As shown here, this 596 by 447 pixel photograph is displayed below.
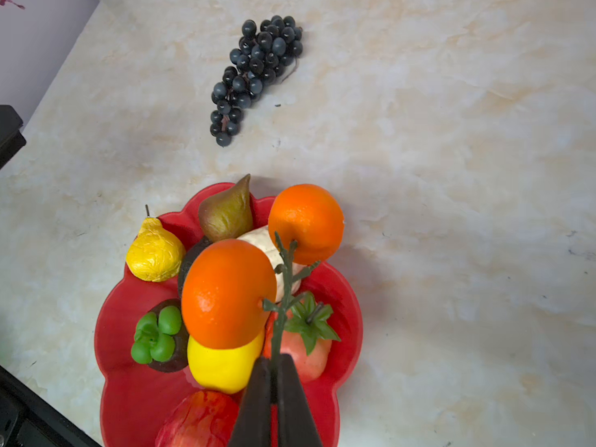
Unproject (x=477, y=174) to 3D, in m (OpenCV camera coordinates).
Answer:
(0.170, -0.044, 0.278)

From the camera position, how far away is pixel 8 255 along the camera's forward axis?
398mm

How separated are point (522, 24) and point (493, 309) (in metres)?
0.291

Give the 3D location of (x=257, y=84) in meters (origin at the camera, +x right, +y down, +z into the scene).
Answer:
(-0.053, -0.164, 0.340)

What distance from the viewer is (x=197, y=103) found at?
40.0 cm

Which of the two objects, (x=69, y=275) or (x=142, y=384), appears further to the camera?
(x=69, y=275)

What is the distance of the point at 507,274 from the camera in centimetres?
24.7

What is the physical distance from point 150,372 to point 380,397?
220 mm

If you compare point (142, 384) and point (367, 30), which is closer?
point (142, 384)

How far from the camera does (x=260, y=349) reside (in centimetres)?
22.6

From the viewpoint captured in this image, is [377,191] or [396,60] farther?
[396,60]

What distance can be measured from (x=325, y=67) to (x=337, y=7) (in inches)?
4.06

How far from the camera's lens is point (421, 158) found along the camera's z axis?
296 millimetres

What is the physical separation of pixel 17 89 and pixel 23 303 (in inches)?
17.64

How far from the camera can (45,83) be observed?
559 mm

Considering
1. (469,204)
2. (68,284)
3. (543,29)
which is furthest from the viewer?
(68,284)

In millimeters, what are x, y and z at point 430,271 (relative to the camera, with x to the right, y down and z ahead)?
(118, 40, 260)

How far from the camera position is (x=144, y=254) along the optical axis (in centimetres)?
24.9

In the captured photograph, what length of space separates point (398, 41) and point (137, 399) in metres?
0.471

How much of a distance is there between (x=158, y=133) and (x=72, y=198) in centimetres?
17.2

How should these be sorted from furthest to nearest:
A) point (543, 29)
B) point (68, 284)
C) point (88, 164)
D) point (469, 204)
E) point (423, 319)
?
1. point (88, 164)
2. point (68, 284)
3. point (543, 29)
4. point (469, 204)
5. point (423, 319)

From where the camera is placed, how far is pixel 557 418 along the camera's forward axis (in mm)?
214

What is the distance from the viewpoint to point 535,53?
302 millimetres
